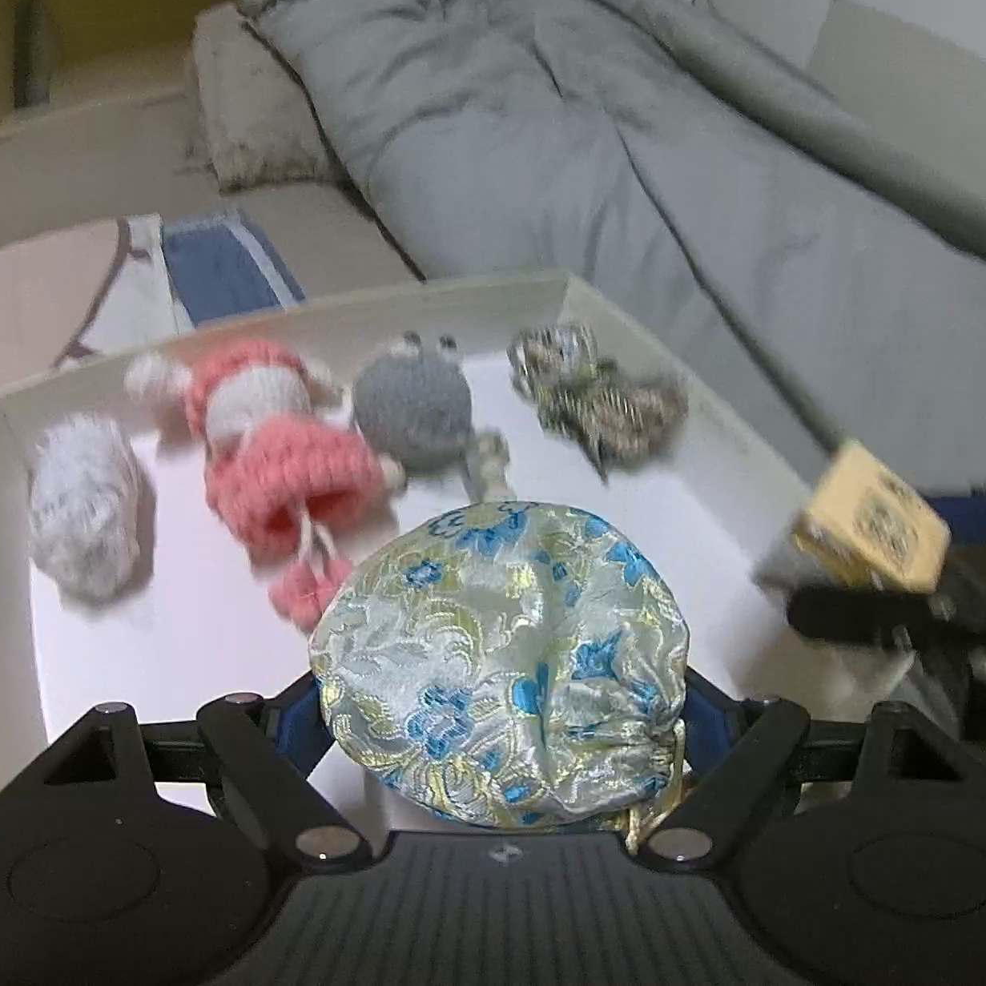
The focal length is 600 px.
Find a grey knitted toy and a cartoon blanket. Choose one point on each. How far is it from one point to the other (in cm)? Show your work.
Grey knitted toy: at (414, 394), depth ~ 23.5 cm
Cartoon blanket: at (54, 300), depth ~ 29.1 cm
Gap in the image plane ~ 28.0 cm
Depth gap = 29.1 - 23.5 = 5.6 cm
Total distance = sqrt(gap in the image plane**2 + depth gap**2) = sqrt(28.0**2 + 5.6**2) = 28.6 cm
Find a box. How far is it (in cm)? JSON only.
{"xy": [195, 633], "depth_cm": 19.4}
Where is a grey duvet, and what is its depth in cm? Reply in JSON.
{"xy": [521, 109], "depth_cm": 41.6}
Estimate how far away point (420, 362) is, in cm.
23.7
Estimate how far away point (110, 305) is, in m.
0.293
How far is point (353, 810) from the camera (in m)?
0.167
